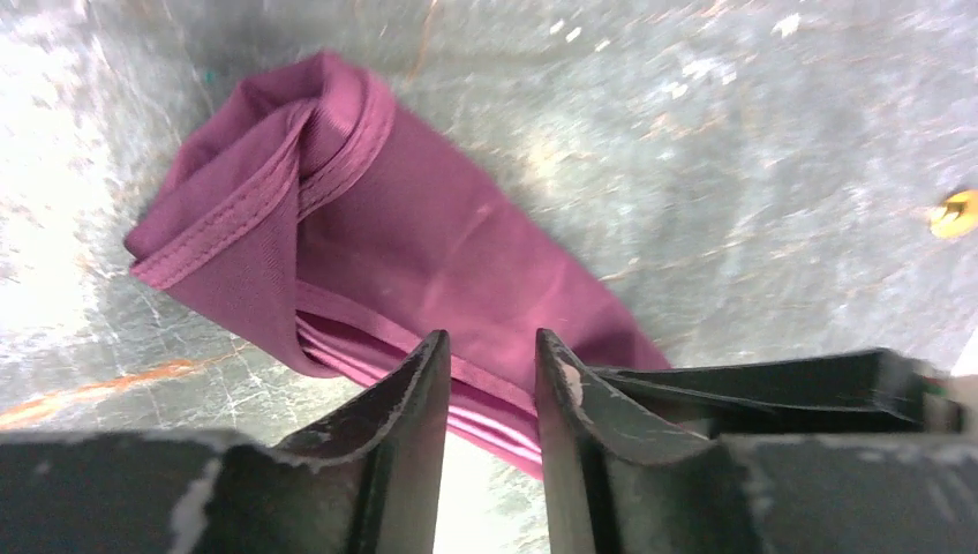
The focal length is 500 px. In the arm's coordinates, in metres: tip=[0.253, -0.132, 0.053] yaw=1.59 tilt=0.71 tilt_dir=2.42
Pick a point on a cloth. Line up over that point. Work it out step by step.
Cloth: at (331, 233)
Going straight down, the gripper lands at: (437, 297)
Error right in the image ≈ -0.034 m
Error up in the image ≈ 0.031 m
Image right, in the arm's axes = (cos(yaw), sin(yaw)) = (cos(1.59), sin(1.59)) = (-0.019, 1.000)
Image up, in the arm's axes = (-sin(yaw), cos(yaw)) = (-1.000, -0.019)
Move = error right × image right + error up × image up = -0.034 × (-0.019, 1.000) + 0.031 × (-1.000, -0.019) = (-0.030, -0.035) m
Goal = tip + move = (0.253, -0.132) + (-0.030, -0.035) = (0.223, -0.167) m
Distance to move = √((-0.030)² + (-0.035)²) = 0.046 m
Lined up before moving (within 0.02 m)? 0.046 ≥ 0.02, so no
